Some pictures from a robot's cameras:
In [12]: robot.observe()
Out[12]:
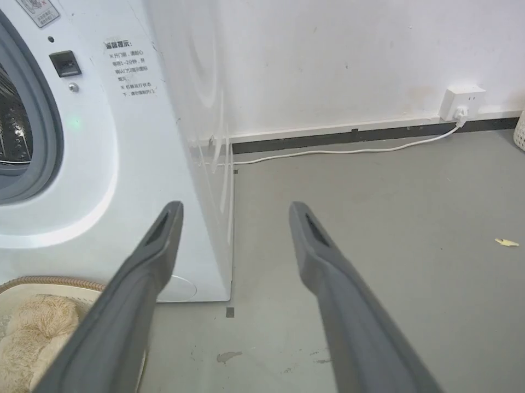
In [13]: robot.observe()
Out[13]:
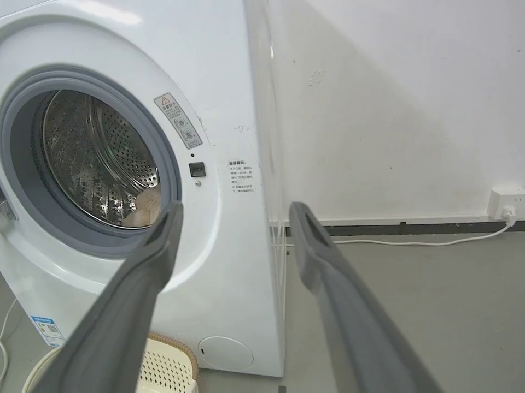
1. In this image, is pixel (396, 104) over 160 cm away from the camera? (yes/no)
no
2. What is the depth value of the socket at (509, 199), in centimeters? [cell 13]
87.3 cm
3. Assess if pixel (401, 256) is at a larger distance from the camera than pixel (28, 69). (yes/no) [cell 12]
yes
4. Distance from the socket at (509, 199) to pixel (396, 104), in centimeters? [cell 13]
45.8 cm
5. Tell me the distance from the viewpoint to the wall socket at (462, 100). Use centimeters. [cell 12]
82.2 cm
